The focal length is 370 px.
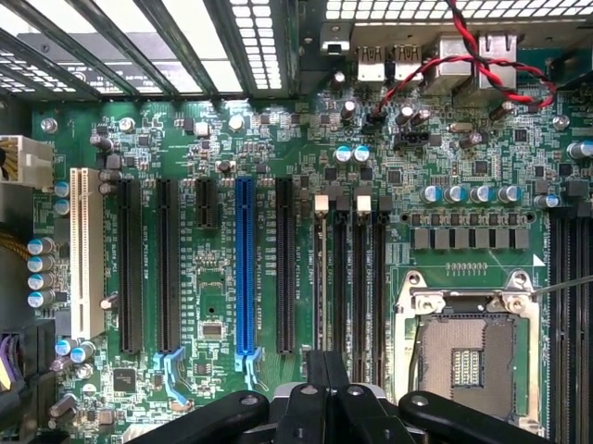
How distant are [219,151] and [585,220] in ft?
0.636

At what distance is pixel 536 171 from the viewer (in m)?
0.190

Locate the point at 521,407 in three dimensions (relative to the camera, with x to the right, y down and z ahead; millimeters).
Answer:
(119, 96, 191)

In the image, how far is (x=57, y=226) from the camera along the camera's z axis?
19.1cm

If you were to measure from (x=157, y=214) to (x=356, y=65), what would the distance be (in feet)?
0.417

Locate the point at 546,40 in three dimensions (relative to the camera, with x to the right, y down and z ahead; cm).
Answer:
(11.6, -8.7, 16.8)

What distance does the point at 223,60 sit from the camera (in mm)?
151

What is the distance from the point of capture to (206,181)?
187 mm

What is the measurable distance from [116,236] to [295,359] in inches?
4.56

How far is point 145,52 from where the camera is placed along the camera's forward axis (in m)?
0.143

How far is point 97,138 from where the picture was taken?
18.3 centimetres

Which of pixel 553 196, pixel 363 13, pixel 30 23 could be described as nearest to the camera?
pixel 30 23

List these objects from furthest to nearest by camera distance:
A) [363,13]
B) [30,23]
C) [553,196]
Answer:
[553,196] > [363,13] > [30,23]

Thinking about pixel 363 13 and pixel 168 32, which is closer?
pixel 168 32

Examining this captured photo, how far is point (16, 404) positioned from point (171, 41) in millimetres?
151

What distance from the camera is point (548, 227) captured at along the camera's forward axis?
19.1 centimetres

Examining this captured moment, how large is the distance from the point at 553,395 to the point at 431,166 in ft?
0.452

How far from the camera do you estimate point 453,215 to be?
0.191 metres

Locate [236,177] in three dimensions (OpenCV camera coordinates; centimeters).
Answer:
(-3.0, -2.5, 18.7)

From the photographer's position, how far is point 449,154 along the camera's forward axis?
19.1 centimetres

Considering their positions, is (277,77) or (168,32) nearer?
(168,32)

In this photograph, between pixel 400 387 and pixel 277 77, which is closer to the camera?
pixel 277 77

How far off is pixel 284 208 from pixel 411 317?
0.288 ft
